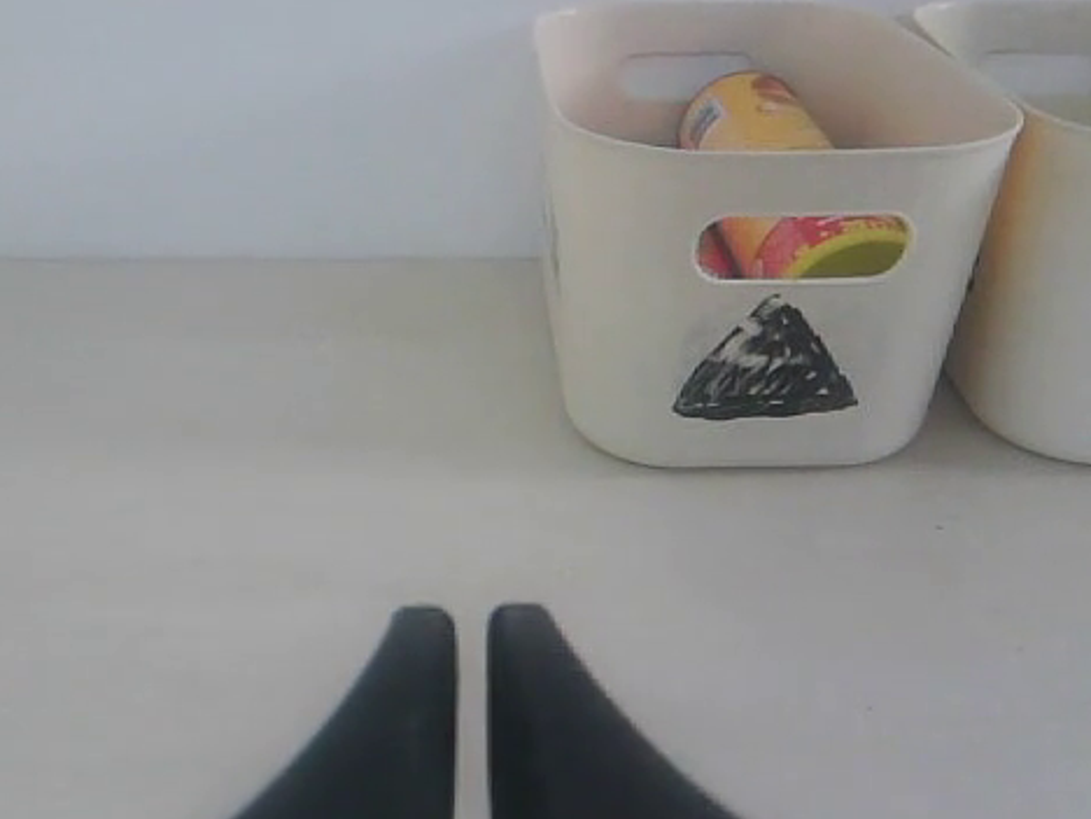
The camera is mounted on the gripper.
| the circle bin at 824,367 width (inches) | 6.4 |
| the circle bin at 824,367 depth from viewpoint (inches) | 17.9 |
